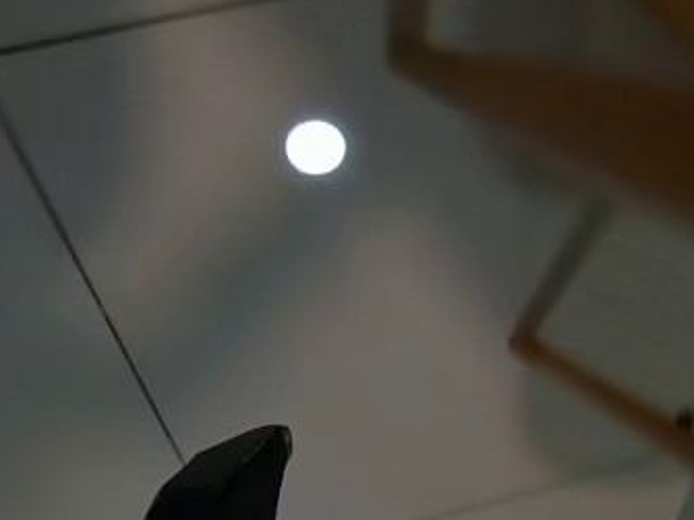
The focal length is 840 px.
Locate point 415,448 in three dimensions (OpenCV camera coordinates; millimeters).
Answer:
(72, 199, 876)

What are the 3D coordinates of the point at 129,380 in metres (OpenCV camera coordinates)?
(-0.205, 0.116, 0.834)

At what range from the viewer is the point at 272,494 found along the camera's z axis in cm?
11.2

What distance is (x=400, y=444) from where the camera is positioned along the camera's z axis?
0.871 meters

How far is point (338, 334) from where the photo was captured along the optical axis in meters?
0.828

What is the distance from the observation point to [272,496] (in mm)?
112

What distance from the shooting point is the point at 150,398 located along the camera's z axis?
0.842m

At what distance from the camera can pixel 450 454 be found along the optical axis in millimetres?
884

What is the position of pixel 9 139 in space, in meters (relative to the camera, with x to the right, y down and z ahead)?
(-0.268, -0.094, 0.732)

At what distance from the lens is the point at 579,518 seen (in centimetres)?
96.9

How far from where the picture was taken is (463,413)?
34.05 inches

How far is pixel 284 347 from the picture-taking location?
82.9 cm
